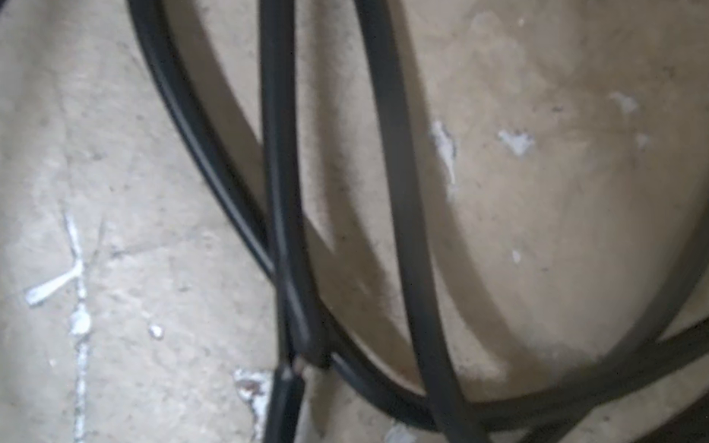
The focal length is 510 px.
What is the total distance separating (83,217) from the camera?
0.091 meters

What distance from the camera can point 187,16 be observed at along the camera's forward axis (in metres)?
0.088

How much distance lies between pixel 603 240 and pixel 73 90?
0.296 ft

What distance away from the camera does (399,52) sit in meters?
0.087

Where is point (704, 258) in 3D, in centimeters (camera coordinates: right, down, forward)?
(6.3, 0.6, 8.3)

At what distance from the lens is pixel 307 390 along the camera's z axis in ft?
0.298

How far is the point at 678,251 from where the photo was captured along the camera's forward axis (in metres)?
0.086

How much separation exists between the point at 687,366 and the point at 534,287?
0.034 m

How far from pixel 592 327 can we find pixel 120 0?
3.64 inches

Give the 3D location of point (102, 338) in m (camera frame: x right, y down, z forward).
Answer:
(-0.041, 0.019, 0.092)

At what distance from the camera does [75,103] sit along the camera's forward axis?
0.090 metres

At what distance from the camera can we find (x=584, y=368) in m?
0.088

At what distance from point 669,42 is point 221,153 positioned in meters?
0.076

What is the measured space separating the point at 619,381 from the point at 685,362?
0.51 inches

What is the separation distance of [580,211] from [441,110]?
30 mm

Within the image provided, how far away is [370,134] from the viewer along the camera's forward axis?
0.088 metres

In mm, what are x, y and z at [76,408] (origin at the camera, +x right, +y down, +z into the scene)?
(-47, 30, 93)

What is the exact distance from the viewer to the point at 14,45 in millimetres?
90
